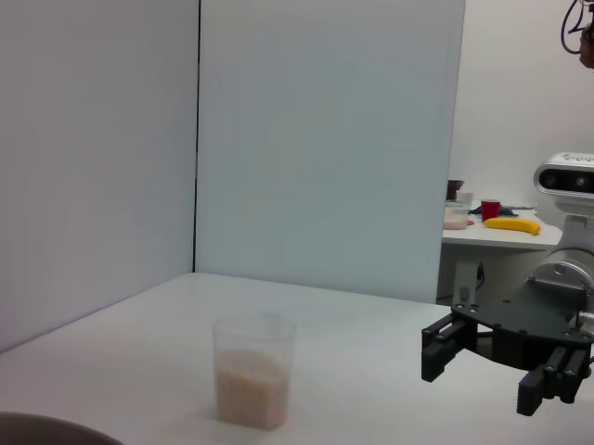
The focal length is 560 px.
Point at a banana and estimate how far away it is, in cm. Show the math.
Location: (529, 226)
Edges: (486, 220), (539, 228)
Apparent size = √((539 − 486)² + (228 − 220)²) = 54 px
Real size ≈ 17.0 cm
Depth = focal length × real size ÷ apparent size = 560 × 17.0 ÷ 54 = 176.3 cm
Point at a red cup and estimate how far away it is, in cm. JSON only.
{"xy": [489, 206], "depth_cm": 201.4}
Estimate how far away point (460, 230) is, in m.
1.83
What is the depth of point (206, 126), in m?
0.93
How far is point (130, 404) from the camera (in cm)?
49.2
